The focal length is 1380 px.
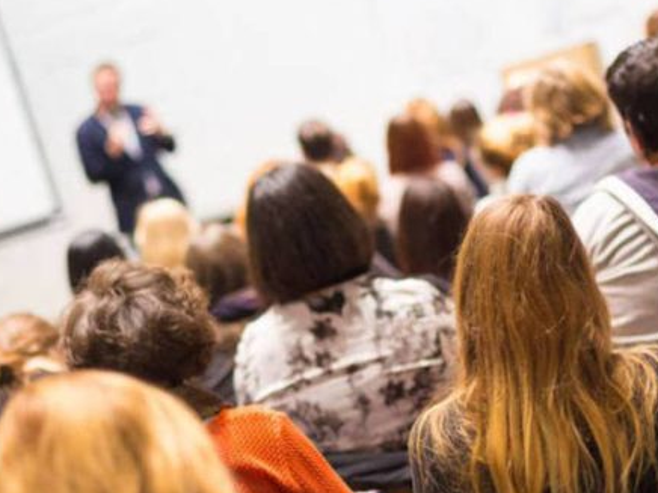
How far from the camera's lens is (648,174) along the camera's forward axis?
305cm

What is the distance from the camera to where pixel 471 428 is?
7.01 feet

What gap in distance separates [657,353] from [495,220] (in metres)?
0.33

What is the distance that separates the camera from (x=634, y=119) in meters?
3.21

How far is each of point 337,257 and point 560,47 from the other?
4.89 m

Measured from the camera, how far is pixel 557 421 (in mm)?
2068

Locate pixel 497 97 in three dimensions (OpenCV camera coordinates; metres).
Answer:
(0.98, -0.87, 8.04)

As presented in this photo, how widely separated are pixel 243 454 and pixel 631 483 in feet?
2.15

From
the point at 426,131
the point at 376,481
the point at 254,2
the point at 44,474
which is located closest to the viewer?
the point at 44,474

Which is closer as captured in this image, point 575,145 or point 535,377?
point 535,377

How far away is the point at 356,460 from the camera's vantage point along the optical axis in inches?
118

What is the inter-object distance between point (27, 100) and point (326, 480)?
6609 millimetres

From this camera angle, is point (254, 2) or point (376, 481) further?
point (254, 2)

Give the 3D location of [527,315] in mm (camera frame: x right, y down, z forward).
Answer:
(305, 107, 2118)

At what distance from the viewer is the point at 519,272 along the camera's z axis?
213 cm

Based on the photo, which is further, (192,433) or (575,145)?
(575,145)

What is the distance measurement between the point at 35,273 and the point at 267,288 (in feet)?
19.0

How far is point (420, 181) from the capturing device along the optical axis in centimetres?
391

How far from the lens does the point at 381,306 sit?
3.05 metres

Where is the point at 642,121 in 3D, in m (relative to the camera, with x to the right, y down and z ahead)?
(0.72, -0.29, 3.19)

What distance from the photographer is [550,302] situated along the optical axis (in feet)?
6.96

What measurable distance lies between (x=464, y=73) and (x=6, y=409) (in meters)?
6.95

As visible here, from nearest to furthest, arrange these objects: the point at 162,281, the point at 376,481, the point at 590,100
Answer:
the point at 162,281, the point at 376,481, the point at 590,100
